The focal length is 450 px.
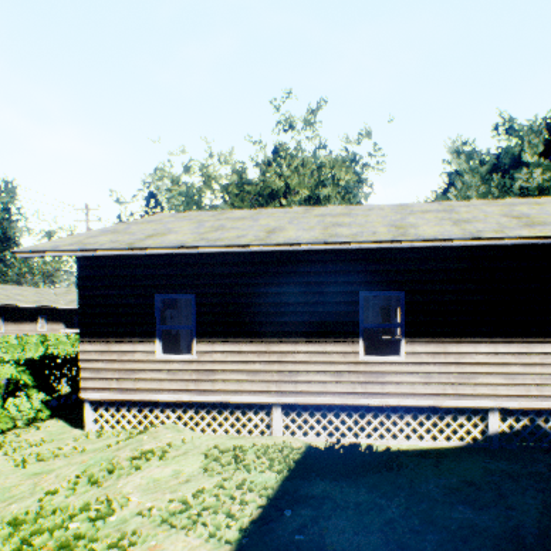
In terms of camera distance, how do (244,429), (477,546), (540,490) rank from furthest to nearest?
1. (244,429)
2. (540,490)
3. (477,546)

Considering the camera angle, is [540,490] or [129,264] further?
[129,264]

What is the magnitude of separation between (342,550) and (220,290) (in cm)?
797

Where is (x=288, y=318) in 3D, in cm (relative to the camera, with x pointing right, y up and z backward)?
(34, -104, -1073)

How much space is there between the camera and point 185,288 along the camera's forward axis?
11.5 m

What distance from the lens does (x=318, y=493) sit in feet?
17.0

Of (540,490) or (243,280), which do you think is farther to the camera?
(243,280)

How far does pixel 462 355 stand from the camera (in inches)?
377

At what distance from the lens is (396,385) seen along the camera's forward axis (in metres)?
9.90

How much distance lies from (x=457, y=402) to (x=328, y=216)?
21.3 feet

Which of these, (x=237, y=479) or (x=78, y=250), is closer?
(x=237, y=479)

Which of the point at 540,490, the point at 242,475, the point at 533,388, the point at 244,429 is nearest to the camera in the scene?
the point at 540,490

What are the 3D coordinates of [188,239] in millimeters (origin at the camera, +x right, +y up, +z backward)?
(-1943, 760, -11041)

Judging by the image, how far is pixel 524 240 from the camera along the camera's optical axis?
27.5ft

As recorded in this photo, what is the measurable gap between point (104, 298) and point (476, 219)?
9383 millimetres

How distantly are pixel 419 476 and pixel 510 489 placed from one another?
1.15 metres

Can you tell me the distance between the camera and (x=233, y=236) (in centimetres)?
1096

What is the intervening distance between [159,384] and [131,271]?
2849mm

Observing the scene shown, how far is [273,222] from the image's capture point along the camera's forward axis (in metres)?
13.0

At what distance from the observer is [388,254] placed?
10250 millimetres

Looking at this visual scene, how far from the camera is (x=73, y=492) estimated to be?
5.89 meters

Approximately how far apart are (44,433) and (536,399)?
1209 cm

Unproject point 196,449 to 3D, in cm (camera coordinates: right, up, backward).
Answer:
(-130, -288, -739)
